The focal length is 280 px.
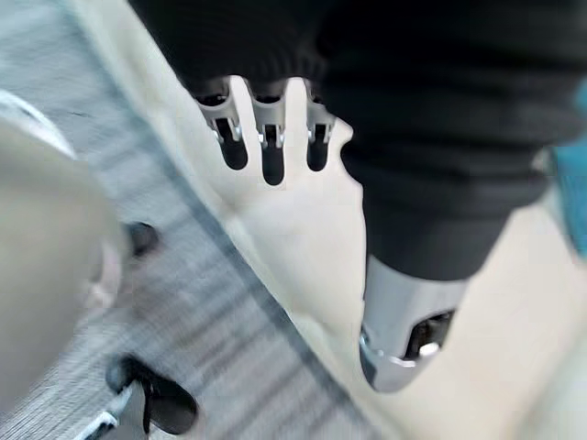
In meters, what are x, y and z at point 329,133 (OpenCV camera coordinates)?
(0.015, -0.051, 0.150)

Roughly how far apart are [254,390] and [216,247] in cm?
32.5

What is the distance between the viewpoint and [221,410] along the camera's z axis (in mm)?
581

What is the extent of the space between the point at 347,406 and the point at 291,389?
154mm

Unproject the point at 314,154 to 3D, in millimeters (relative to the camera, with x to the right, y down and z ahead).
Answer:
(8, -44, 169)

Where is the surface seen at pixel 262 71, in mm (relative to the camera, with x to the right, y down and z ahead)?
(-9, -38, 67)

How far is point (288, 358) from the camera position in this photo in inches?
25.39

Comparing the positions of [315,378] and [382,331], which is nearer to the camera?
[382,331]

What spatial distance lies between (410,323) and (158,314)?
607 mm

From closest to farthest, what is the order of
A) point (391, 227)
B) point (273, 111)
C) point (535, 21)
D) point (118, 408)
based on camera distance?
point (535, 21)
point (391, 227)
point (273, 111)
point (118, 408)

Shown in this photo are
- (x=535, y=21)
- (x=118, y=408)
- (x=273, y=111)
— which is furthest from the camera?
(x=118, y=408)

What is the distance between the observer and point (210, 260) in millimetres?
621

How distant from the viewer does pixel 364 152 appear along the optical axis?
0.060m

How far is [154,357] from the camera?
550 millimetres

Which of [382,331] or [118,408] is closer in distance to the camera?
[382,331]

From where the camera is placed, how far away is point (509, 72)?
0.140 feet

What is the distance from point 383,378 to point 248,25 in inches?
4.06

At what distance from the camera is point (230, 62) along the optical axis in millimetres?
67

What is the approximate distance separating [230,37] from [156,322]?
61.9cm

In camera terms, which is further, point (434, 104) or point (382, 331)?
point (382, 331)

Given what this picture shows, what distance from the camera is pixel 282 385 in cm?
63.3

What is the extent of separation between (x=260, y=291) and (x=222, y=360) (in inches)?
6.48

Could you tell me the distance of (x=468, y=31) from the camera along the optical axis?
4.1 cm
